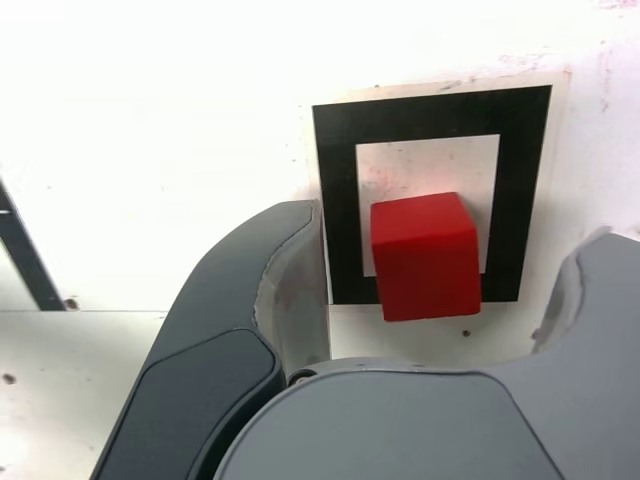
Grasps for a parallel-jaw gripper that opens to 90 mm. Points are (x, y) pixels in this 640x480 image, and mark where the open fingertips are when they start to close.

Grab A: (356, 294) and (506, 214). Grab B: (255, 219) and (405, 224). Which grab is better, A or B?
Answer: A

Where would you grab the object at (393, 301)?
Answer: [[352, 253], [491, 237]]

